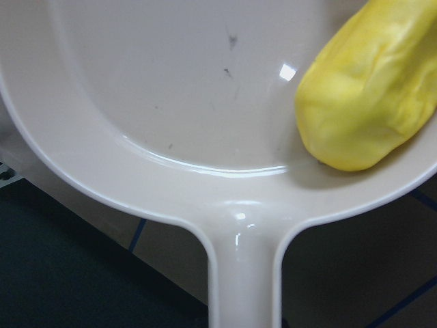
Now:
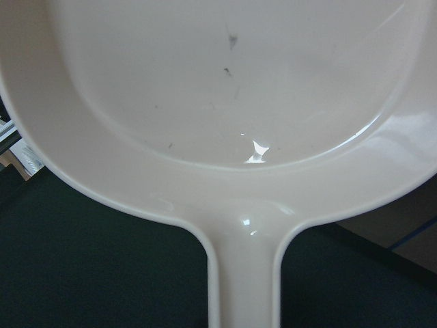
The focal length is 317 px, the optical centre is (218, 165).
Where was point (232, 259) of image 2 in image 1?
moved
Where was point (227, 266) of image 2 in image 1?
moved
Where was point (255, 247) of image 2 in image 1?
moved
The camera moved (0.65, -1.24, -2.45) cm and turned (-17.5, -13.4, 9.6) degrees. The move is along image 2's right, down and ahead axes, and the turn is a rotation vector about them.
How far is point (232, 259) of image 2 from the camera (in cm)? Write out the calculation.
Same point in image 1: it moved, so can't triangulate
Estimated depth ~ 13.9 cm
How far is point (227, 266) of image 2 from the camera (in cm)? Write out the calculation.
Same point in image 1: it moved, so can't triangulate
Estimated depth ~ 13.7 cm
